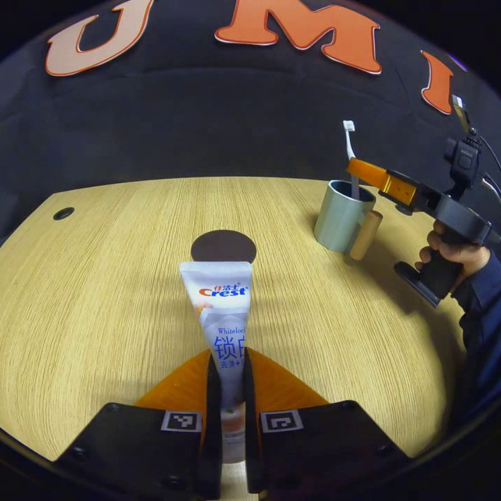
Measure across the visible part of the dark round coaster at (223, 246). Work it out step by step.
Actual size ~ 10.4 cm
Edge pixels: (191, 245), (255, 246)
Apparent size = sqrt((255 - 191)**2 + (246 - 245)**2) = 64 px
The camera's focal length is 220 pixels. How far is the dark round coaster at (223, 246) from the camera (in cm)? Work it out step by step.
Depth = focal length * actual size / apparent size = 220 * 10.4 / 64 = 35.8 cm
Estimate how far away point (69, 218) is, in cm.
41.2
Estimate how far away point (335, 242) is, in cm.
34.7
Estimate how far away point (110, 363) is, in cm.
19.6
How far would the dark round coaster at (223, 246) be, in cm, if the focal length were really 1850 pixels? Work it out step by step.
Depth = focal length * actual size / apparent size = 1850 * 10.4 / 64 = 300.6 cm
